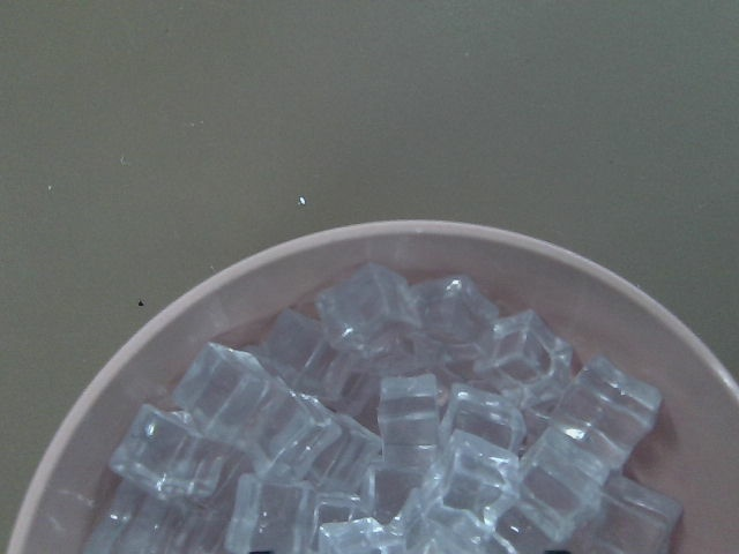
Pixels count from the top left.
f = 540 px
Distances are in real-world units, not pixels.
The distance separating the spot at x=69, y=22 and the spot at x=476, y=459 is roughly 25.3 cm.
In camera coordinates, the spot at x=476, y=459 has a depth of 16.9 cm.
In camera coordinates, the spot at x=703, y=322 has a depth of 24.2 cm.
As the crow flies, the spot at x=595, y=51 to the spot at x=191, y=308 is 22.5 cm.
